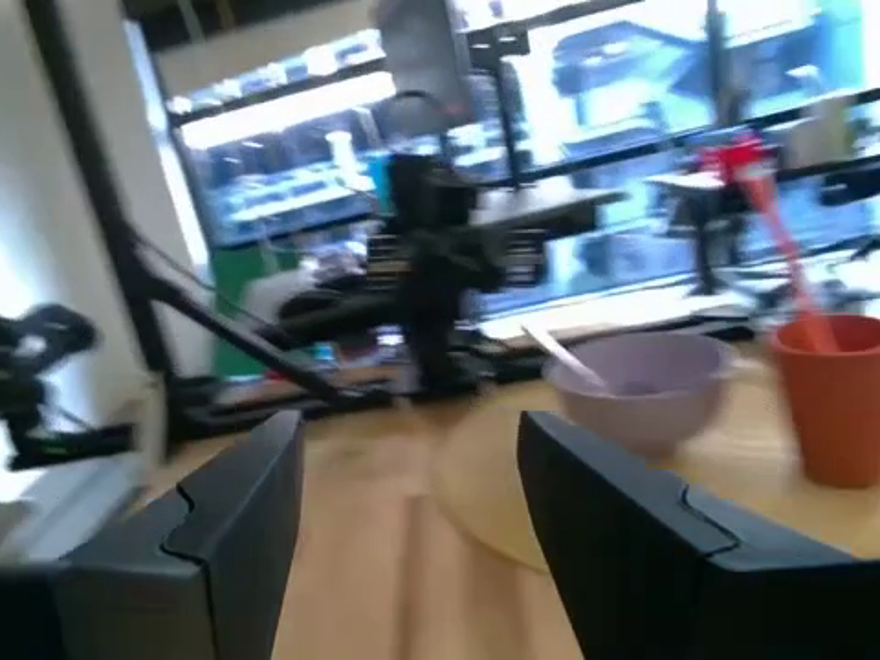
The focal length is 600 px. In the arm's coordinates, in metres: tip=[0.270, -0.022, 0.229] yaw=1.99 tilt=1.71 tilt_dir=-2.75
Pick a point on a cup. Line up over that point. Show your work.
Cup: at (835, 384)
Spot straight below the gripper: below the image
Error right in the image ~ 0.277 m
Error up in the image ~ 0.274 m
Image right, in the arm's axes = (cos(yaw), sin(yaw)) = (cos(1.99), sin(1.99)) = (-0.407, 0.913)
Image up, in the arm's axes = (-sin(yaw), cos(yaw)) = (-0.913, -0.407)
Move = error right * image right + error up * image up = 0.277 * (-0.407, 0.913) + 0.274 * (-0.913, -0.407) = (-0.363, 0.141) m
New position = tip + move = (0.270, -0.022) + (-0.363, 0.141) = (-0.093, 0.119) m
Length of the move = sqrt((-0.363)**2 + 0.141**2) = 0.389 m
Lined up already (within 0.02 m)? 0.389 >= 0.02, so no
